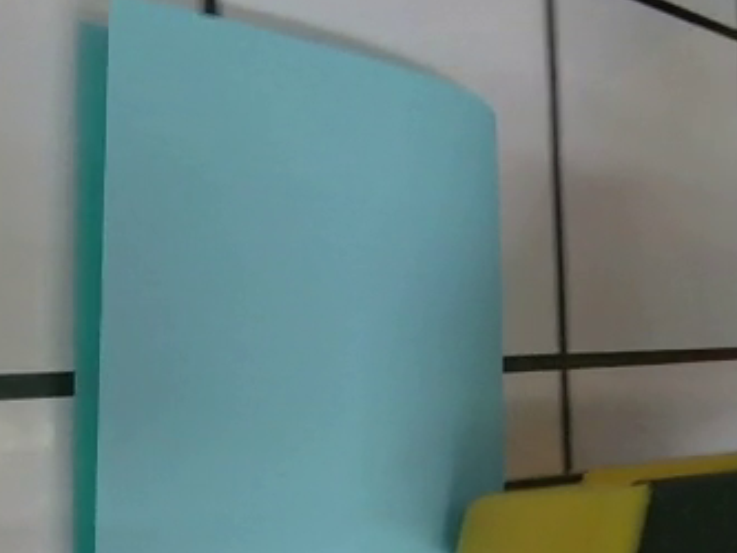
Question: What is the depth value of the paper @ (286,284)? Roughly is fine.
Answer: 17 cm

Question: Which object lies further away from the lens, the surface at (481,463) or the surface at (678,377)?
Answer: The surface at (678,377)

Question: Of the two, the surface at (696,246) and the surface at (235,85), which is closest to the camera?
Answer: The surface at (235,85)

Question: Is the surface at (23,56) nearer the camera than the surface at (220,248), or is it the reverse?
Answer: The surface at (23,56)

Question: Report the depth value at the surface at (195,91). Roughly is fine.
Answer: 16 cm

